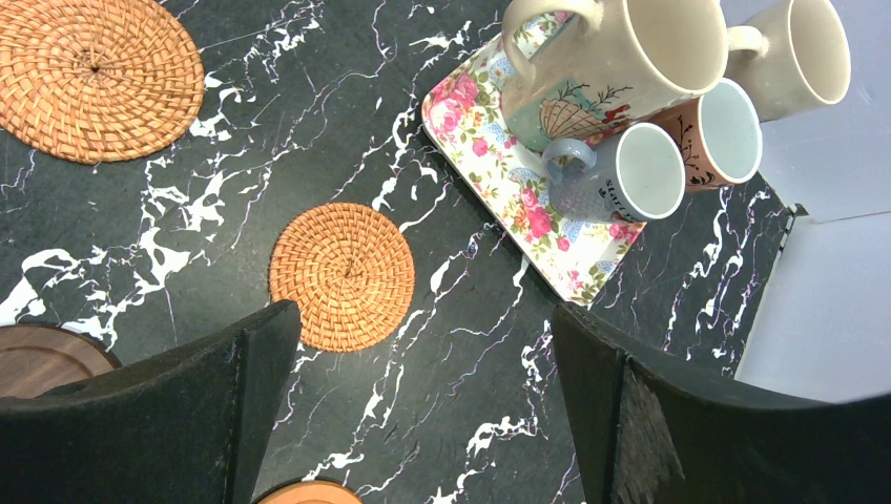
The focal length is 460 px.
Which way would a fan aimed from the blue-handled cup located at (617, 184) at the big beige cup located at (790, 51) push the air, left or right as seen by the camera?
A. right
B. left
A
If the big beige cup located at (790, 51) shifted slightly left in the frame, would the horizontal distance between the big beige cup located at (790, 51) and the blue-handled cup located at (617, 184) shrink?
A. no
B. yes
B
